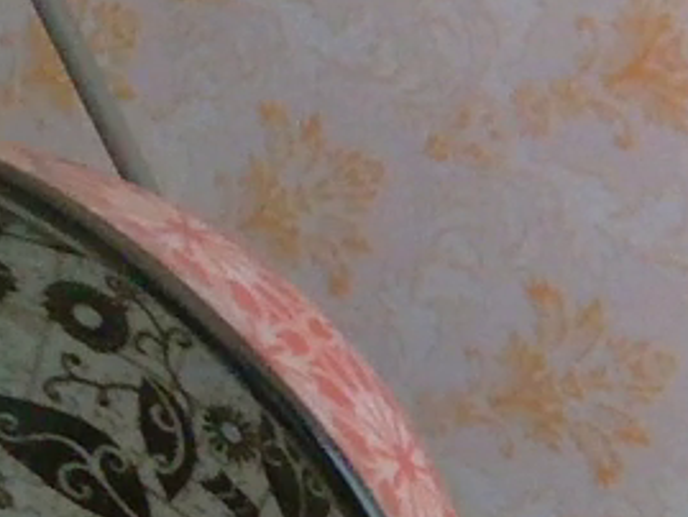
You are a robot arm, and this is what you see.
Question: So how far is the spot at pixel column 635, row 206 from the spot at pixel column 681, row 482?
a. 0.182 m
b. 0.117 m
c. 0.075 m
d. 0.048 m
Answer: c. 0.075 m

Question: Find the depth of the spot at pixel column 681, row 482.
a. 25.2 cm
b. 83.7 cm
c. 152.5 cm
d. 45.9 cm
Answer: a. 25.2 cm

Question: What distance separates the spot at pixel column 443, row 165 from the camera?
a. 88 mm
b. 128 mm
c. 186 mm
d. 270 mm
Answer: d. 270 mm

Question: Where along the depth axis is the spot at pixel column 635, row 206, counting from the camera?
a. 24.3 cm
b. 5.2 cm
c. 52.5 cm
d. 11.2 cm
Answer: a. 24.3 cm

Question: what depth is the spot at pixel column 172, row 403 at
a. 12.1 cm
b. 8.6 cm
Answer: a. 12.1 cm

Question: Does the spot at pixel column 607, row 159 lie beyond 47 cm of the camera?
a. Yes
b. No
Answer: b. No

